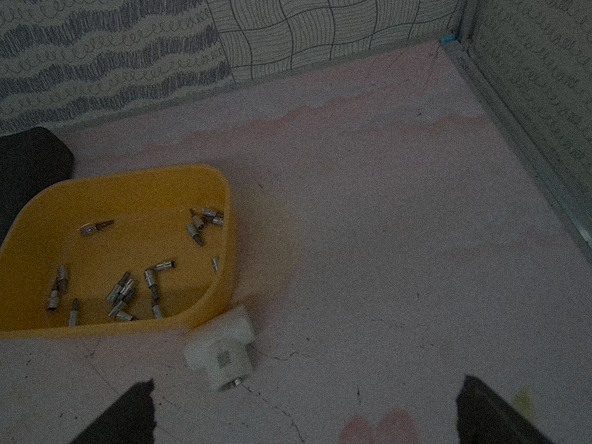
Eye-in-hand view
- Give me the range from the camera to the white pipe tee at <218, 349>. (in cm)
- 28.0 centimeters
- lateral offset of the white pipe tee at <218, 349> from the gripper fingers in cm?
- 7.4 centimeters to the left
